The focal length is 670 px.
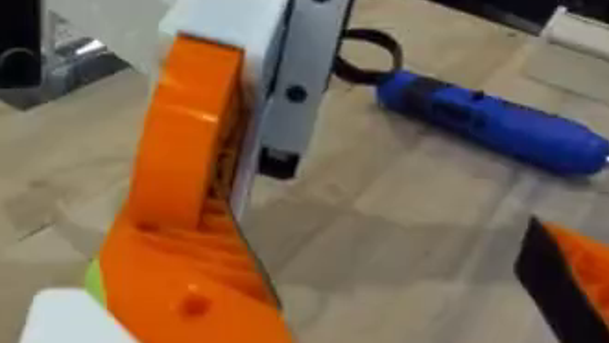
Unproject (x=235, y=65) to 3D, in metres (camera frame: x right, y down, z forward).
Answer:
(-0.018, -0.027, 0.172)

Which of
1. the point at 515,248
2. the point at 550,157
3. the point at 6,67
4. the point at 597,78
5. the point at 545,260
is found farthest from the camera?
the point at 597,78

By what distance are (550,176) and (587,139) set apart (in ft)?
0.14

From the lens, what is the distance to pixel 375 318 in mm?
412

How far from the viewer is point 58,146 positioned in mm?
489

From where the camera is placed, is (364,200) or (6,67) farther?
(364,200)

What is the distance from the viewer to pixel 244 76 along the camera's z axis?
18.4 cm

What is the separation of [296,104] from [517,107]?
0.41 metres

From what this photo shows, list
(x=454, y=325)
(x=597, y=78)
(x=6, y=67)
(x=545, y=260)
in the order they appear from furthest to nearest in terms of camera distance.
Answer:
(x=597, y=78) → (x=454, y=325) → (x=6, y=67) → (x=545, y=260)

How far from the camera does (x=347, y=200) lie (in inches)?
20.16

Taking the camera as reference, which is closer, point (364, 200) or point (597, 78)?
point (364, 200)

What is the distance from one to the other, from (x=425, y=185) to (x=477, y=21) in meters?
0.45

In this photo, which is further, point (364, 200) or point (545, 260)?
point (364, 200)

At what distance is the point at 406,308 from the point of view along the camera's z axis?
425mm

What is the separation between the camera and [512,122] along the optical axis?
1.986 feet

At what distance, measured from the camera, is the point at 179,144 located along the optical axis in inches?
5.85

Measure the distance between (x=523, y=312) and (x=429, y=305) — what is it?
6.2 centimetres

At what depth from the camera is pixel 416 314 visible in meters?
0.42

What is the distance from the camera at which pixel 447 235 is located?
503 mm

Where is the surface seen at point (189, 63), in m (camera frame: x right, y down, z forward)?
(-0.029, -0.027, 0.169)

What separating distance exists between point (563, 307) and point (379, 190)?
0.38 meters

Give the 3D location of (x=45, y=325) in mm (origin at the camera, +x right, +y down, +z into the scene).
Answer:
(-44, 26, 107)

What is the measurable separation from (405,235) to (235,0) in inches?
12.47
